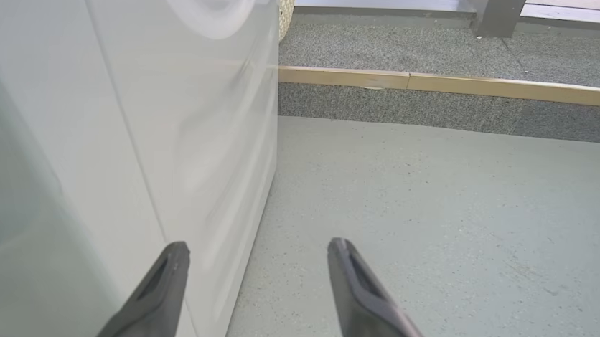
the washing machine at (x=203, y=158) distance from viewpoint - 11 in
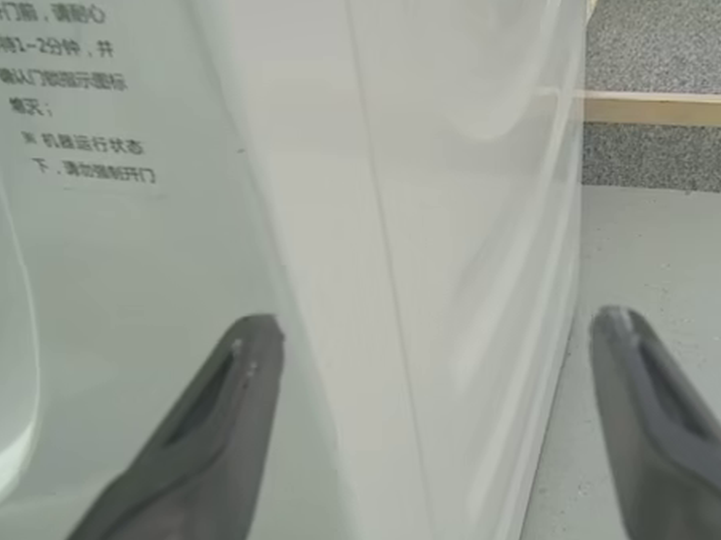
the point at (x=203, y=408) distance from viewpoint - 4 in
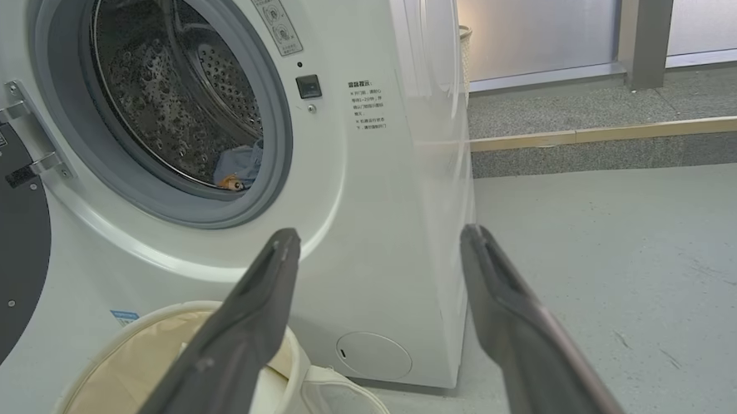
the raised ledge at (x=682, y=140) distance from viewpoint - 38 in
